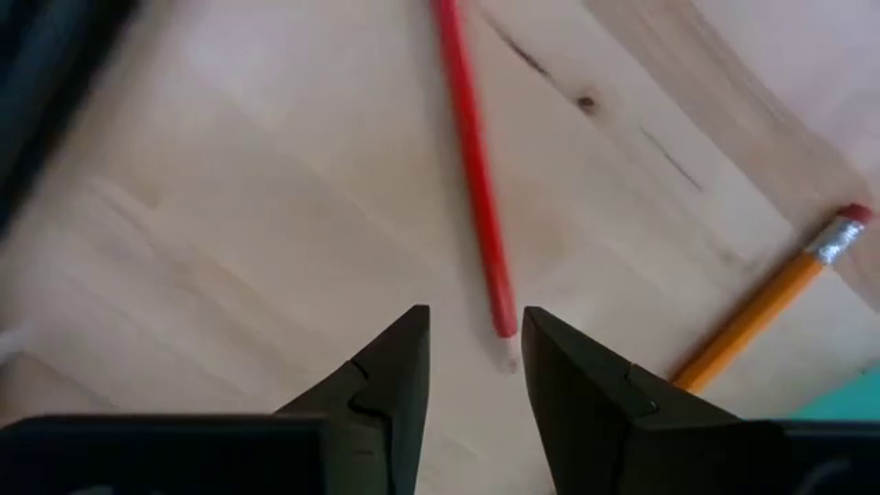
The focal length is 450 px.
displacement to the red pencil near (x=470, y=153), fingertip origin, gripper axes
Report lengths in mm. Left by 2mm, up by 37mm, forward by 41mm
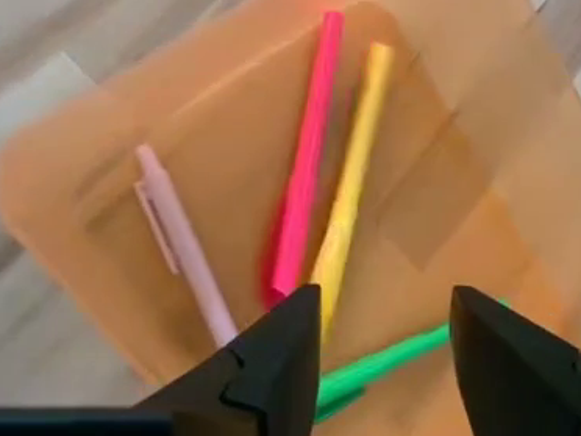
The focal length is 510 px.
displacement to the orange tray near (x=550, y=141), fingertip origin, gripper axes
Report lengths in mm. Right by 101mm, up by 2mm, forward by 183mm
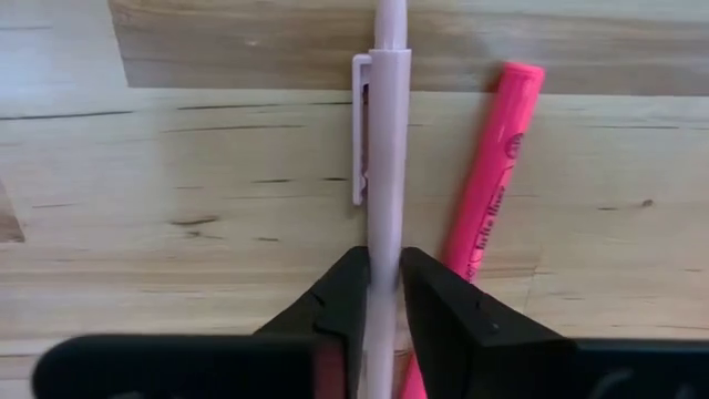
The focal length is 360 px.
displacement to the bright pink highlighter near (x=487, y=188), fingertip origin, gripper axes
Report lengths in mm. Right by 25mm, up by 26mm, back by 5mm
